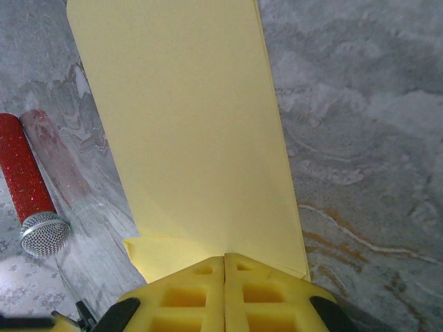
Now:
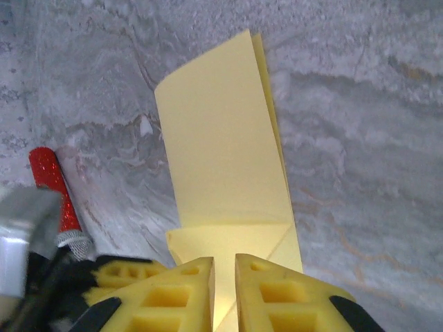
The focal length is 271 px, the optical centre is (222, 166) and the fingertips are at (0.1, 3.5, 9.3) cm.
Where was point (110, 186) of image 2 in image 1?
[67, 163]
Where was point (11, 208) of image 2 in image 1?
out of view
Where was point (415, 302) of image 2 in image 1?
out of view
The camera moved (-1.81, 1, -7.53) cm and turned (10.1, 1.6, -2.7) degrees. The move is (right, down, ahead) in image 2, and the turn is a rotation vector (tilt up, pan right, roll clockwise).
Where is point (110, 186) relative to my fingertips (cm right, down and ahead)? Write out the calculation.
In image 1: (67, 163)
Lens distortion: small
With the camera's turn undone = (67, 163) rotated by (-10.1, -1.6, 2.7) degrees = (54, 204)
Parallax in x = 54 − 110 = -56 px
Pixels from centre = 54 − 222 = -168 px
Depth = (focal length × move right − pixels from centre × move ahead) / parallax = (271 × (-1.81) − (-168) × (-7.53)) / (-56) = (-490.51 − 1265.04) / (-56) = -1755.55 / (-56) = 31.3 cm
Right of the camera = (x − centre x) × depth / focal length = (110 − 222) × 31.3 / 271 = -12.9 cm
Down from the camera = (y − centre y) × depth / focal length = (186 − 166) × 31.3 / 271 = 2.3 cm
From the fingertips = (right, down, depth) − fingertips = (-12.9, 2.3, 31.3) − (0.1, 3.5, 9.3) = (-13.0, -1.2, 22.0) cm
Is that point where the fingertips would close? no
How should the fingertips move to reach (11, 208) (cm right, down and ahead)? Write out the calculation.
In image 1: out of view, so can't triangulate
Estimated depth ≈ 12.8 cm
Right of the camera = (x − centre x) × depth / focal length = (11 − 222) × 12.8 / 271 = -10.0 cm
Down from the camera = (y − centre y) × depth / focal length = (208 − 166) × 12.8 / 271 = 2.0 cm
From the fingertips = (right, down, depth) − fingertips = (-10.0, 2.0, 12.8) − (0.1, 3.5, 9.3) = (-10.1, -1.5, 3.5) cm
Is that point where the fingertips would close? no
